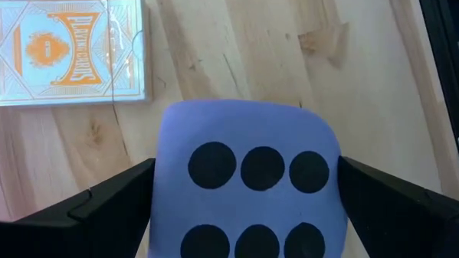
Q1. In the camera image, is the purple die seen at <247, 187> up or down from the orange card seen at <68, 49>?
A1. down

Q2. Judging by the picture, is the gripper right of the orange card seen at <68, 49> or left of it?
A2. right

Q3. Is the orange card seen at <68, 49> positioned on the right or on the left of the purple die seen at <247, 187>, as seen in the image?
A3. left

